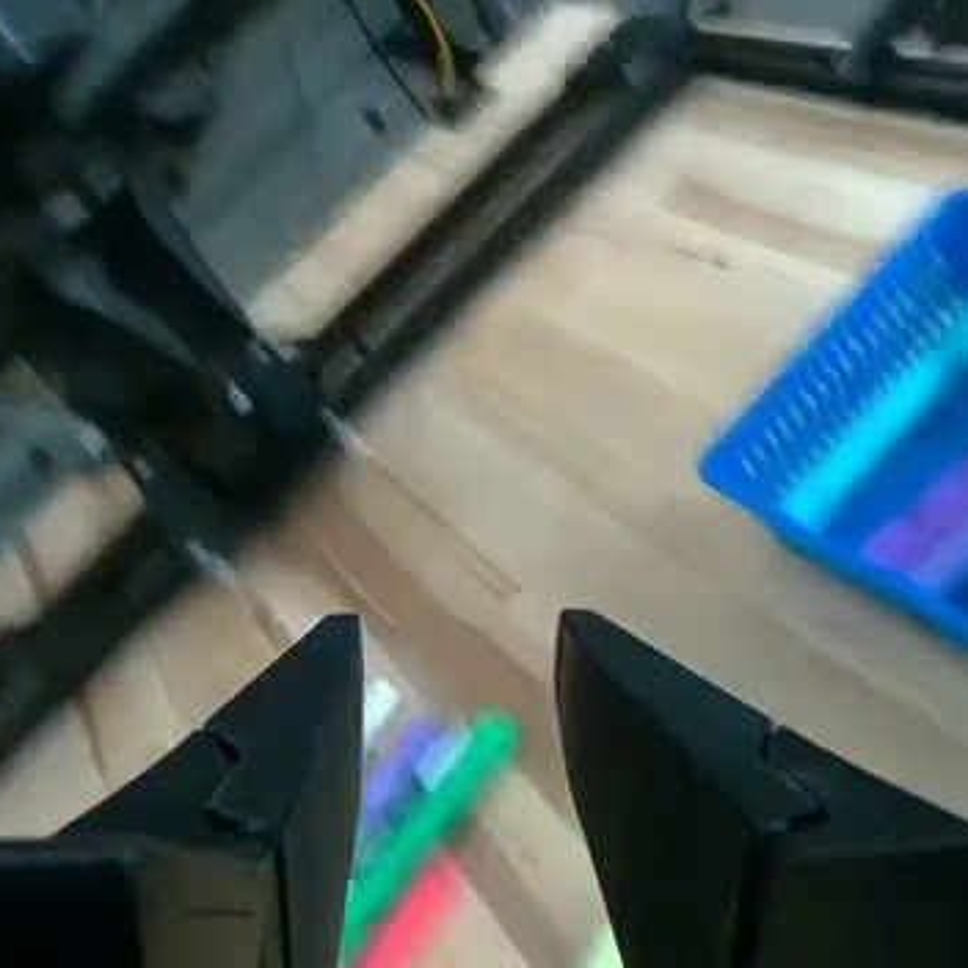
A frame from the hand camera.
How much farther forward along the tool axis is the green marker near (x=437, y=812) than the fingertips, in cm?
The approach-axis offset between the TCP and the green marker near (x=437, y=812) is 20.1 cm.
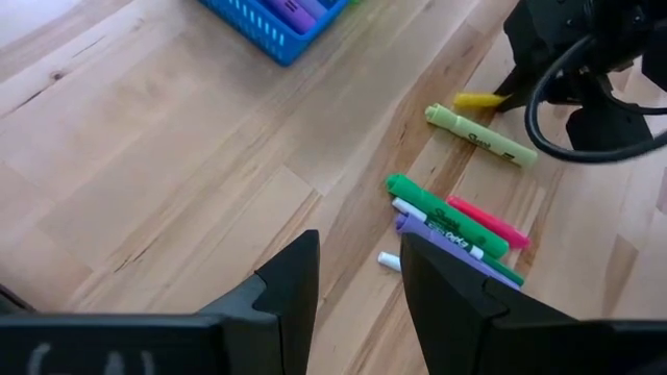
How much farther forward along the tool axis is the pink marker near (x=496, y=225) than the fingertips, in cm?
The approach-axis offset between the TCP and the pink marker near (x=496, y=225) is 18.0 cm.
